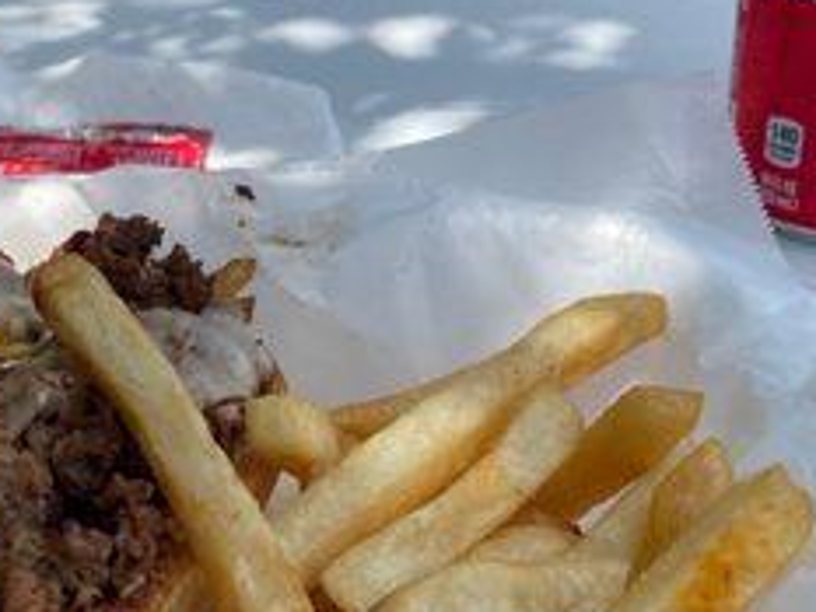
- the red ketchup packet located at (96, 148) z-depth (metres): 0.638
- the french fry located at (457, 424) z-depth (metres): 0.508
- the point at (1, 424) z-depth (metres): 0.500
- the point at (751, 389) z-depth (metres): 0.522
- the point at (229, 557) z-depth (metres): 0.477
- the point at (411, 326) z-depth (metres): 0.569
